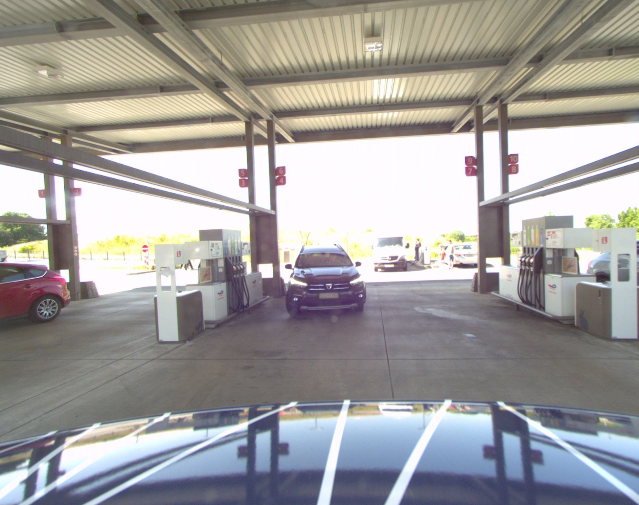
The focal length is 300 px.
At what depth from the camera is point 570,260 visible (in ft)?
17.1

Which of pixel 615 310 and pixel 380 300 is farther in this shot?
pixel 380 300

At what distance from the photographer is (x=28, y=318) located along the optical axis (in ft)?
23.9

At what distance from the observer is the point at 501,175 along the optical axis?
8.21 meters

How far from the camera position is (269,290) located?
9998mm

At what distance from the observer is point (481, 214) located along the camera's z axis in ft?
27.1

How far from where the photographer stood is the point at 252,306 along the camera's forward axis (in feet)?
26.0

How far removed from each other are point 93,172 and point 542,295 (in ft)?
24.0

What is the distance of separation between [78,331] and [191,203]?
4.53 metres

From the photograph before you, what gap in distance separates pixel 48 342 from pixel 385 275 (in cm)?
1330

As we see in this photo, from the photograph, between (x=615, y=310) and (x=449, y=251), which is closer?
(x=615, y=310)

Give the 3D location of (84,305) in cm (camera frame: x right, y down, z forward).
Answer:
(-767, 175, 1072)

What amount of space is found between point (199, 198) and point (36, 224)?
7.69m

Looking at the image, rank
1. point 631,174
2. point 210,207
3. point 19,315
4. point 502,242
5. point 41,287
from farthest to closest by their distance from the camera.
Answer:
point 502,242, point 41,287, point 19,315, point 210,207, point 631,174

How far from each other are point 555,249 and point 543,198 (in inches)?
71.8

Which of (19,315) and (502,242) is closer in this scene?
(19,315)

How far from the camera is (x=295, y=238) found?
5364 centimetres

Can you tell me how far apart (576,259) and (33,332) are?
37.8 ft

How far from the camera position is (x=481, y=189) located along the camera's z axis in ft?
26.9

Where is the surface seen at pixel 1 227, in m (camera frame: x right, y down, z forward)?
(-9.20, -0.73, 9.70)

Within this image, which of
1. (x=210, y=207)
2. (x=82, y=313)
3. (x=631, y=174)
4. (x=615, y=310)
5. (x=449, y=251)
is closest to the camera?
(x=631, y=174)

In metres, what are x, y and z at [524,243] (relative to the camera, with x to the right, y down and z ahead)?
(4.47, -0.20, 6.08)

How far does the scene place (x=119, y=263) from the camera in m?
39.5
